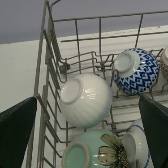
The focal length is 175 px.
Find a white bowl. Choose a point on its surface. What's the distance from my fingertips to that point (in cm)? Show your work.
Where the fingertips would meet: at (88, 98), depth: about 14.8 cm
White bowl: at (86, 100), depth: about 27.7 cm
Forward = object depth - fingertip depth = 27.7 - 14.8 = 12.9 cm
Right of the fingertips: about -1.0 cm
Down from the fingertips: about 2.4 cm
Straight-line distance = sqrt(forward^2 + right^2 + down^2) = sqrt(12.9^2 + (-1.0)^2 + 2.4^2) = 13.2 cm
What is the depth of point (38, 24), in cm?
55.7
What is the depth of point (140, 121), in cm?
30.2
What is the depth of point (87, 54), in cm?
48.6
